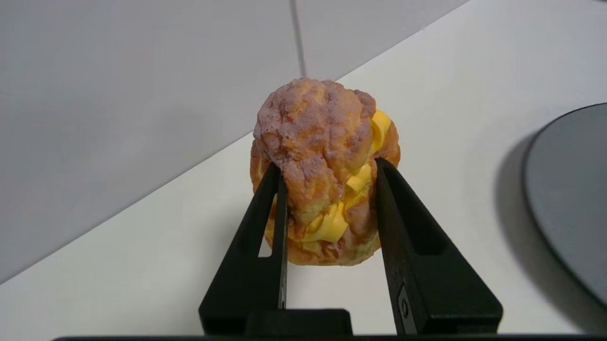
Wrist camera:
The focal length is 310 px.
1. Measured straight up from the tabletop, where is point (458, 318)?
roughly 6.5 inches
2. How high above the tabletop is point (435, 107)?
roughly 0.0 inches
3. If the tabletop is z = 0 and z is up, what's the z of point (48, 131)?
roughly 4.2 inches
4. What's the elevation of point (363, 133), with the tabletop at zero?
roughly 6.2 inches
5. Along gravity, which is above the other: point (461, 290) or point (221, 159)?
point (461, 290)
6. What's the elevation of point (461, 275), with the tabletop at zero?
roughly 6.4 inches
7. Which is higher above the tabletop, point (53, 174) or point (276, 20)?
point (276, 20)
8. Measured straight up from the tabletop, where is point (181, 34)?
roughly 5.0 inches
